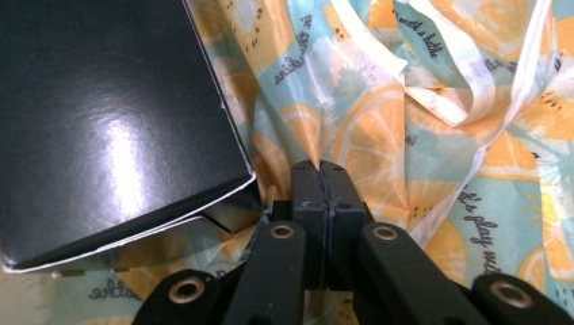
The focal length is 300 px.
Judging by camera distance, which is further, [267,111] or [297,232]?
[267,111]

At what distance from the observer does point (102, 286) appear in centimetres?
10.4

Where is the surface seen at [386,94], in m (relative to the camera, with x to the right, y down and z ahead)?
(0.036, -0.025, 0.107)

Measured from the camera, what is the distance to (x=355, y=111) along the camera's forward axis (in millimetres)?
109

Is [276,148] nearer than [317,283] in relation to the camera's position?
No

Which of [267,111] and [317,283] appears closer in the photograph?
[317,283]

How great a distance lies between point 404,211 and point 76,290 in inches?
4.61

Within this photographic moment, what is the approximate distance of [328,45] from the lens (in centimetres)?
11.1

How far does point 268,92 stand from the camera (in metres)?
0.103

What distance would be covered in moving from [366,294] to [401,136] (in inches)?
2.26

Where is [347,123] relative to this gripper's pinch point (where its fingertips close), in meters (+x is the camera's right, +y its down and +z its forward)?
(0.014, -0.021, -0.002)

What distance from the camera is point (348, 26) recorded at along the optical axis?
114mm

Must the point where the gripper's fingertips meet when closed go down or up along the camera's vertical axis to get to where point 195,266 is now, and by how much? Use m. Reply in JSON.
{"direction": "down", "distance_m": 0.028}

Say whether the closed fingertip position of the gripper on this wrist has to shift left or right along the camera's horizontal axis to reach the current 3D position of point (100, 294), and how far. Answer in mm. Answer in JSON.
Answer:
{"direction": "left", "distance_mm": 74}

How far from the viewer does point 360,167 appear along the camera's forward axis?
10.8cm

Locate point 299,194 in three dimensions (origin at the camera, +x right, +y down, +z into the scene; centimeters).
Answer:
(0.4, 0.9, 8.2)

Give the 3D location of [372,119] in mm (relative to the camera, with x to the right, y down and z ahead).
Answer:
(31, -15, 105)

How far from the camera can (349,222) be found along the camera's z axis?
7.6 centimetres

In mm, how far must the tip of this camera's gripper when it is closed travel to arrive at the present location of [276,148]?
17

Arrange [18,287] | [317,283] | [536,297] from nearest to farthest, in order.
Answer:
[536,297]
[317,283]
[18,287]

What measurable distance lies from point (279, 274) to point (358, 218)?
28 millimetres

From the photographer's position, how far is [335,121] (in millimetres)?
113

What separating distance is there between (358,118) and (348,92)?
0.011 m

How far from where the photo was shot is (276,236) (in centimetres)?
6.9

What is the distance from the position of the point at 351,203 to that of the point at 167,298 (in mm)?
48

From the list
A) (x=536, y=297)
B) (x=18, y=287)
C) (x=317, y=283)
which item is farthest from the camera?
(x=18, y=287)

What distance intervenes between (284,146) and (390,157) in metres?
0.037
